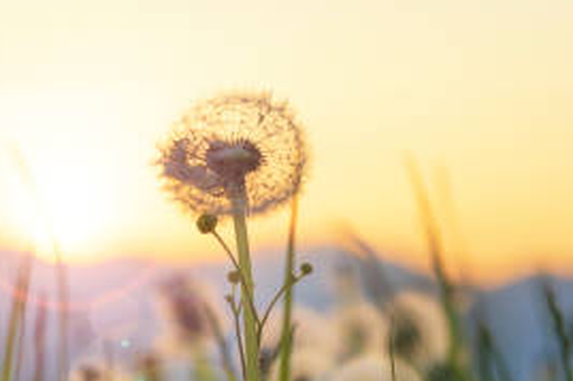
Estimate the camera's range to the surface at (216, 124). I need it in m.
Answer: 0.529
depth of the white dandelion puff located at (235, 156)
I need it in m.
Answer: 0.505
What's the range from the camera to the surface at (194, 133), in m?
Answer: 0.529
